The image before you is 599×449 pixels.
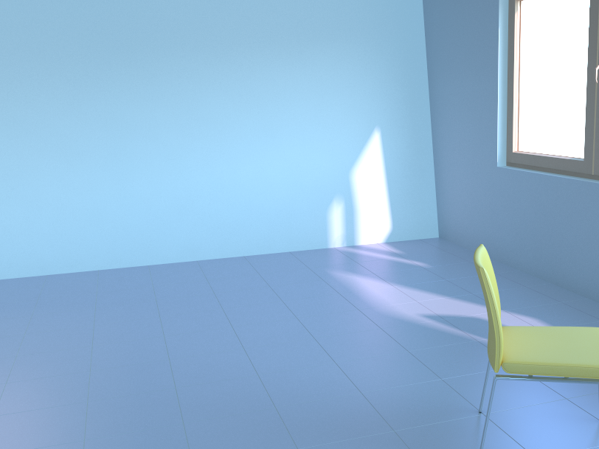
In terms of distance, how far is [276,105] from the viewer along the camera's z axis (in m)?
5.37

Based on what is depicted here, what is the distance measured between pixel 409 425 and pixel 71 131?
3.57 meters

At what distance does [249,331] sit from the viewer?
369cm

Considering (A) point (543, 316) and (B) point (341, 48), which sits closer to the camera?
(A) point (543, 316)

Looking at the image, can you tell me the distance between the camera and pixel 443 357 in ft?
10.6

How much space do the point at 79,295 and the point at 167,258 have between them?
0.92 m

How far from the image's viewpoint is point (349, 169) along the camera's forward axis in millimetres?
5559

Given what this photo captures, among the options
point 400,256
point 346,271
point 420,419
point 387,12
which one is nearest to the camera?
point 420,419

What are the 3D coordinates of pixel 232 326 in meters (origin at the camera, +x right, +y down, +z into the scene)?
(-0.39, 0.59, 3.78)

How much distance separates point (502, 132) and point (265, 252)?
2.10 metres

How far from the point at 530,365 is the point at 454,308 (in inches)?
67.5

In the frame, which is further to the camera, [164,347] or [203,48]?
[203,48]

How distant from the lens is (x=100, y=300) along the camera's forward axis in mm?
4401

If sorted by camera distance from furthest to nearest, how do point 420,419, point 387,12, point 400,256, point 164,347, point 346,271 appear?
point 387,12 > point 400,256 > point 346,271 > point 164,347 > point 420,419

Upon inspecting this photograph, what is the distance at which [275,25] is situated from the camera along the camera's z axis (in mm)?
5340

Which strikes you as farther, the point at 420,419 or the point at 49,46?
the point at 49,46

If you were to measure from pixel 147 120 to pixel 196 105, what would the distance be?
406 millimetres

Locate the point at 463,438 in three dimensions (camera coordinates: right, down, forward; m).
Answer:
(0.62, 0.80, 2.47)

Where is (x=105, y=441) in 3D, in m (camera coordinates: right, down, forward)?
(-0.76, 0.85, 2.56)

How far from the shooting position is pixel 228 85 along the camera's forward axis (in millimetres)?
5258

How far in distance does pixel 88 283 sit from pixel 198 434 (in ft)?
8.42

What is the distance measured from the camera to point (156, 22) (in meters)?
5.09

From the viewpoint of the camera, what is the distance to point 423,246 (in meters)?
5.49
